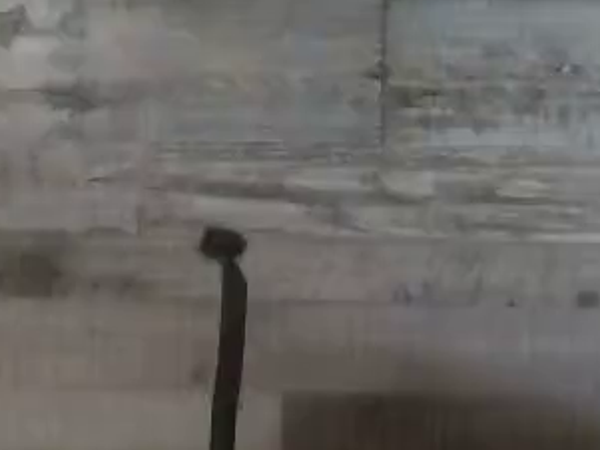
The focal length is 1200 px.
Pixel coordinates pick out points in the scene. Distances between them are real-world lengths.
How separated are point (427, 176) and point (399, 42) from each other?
10.2 centimetres

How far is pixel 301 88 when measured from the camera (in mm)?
896

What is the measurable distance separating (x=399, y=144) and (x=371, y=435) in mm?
214

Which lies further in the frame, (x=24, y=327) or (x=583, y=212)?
(x=24, y=327)

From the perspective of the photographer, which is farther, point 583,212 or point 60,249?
point 60,249

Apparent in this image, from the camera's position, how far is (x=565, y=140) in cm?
86.7

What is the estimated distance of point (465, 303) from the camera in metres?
0.875

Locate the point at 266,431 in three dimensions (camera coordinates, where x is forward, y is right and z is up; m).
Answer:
(0.895, -0.024, -0.150)

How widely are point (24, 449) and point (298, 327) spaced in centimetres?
21.7

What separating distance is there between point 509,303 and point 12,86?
40.3 cm

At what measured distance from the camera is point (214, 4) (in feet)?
2.979

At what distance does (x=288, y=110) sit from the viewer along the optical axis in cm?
89.7

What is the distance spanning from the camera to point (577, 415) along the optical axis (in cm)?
86.2

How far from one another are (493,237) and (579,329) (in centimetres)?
9.1

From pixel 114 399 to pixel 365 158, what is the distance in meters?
0.255

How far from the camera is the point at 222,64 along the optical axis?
905 millimetres

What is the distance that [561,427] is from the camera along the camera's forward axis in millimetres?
864

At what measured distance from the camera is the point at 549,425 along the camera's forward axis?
86.5cm

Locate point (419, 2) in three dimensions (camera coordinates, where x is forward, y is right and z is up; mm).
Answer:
(886, 88, 166)

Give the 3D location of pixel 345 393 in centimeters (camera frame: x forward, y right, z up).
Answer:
(88.7, 3.4, -12.3)
